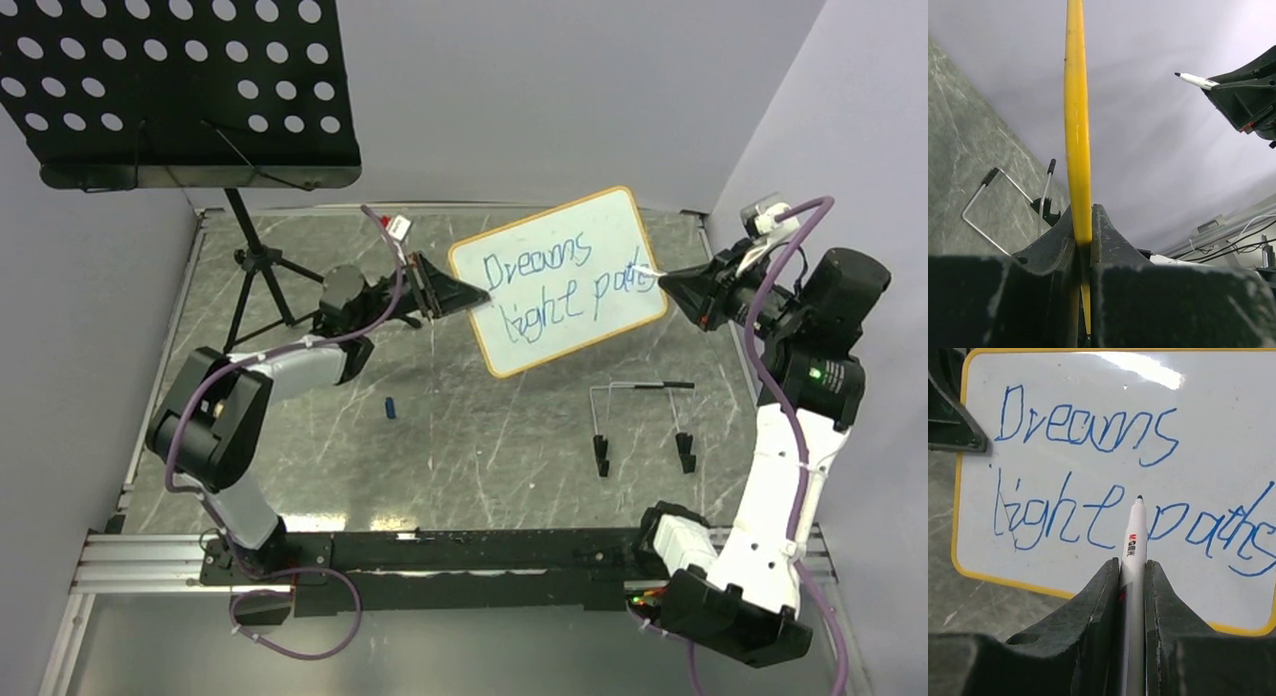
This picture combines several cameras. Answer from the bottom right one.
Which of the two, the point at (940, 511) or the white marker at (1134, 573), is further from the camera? the point at (940, 511)
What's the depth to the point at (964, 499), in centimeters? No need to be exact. around 37 cm
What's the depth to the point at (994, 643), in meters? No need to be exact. around 0.04 m
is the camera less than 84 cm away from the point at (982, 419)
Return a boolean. true
